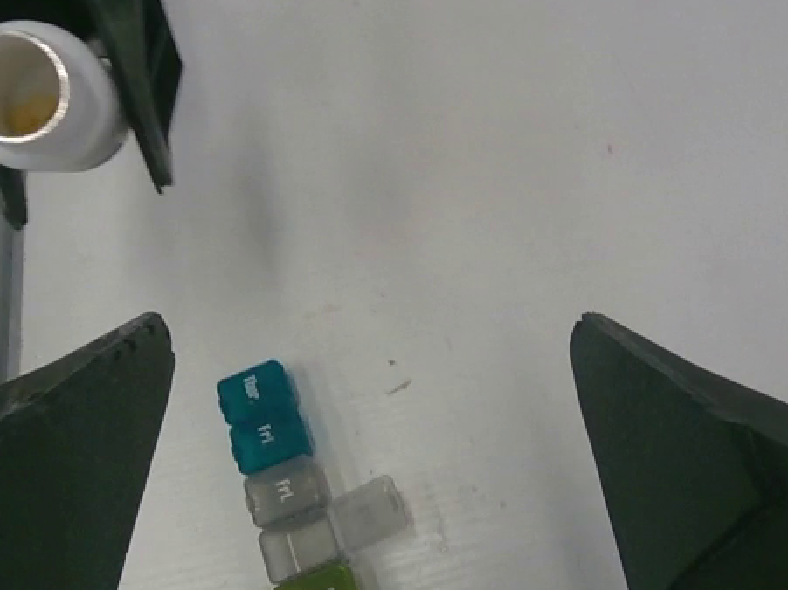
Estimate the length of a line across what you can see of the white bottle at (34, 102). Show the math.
Real size ≈ 4.7 cm
Opposite edges: (34, 21), (34, 170)
Size in the image = 170 - 21 = 149 px
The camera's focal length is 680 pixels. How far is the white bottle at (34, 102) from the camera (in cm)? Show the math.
Depth = focal length * real size / size in the image = 680 * 4.7 / 149 = 21.4 cm
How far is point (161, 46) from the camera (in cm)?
29.2
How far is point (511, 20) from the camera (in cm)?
53.1
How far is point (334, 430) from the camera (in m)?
0.395
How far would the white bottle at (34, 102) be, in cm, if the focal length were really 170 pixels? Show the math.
Depth = focal length * real size / size in the image = 170 * 4.7 / 149 = 5.4 cm
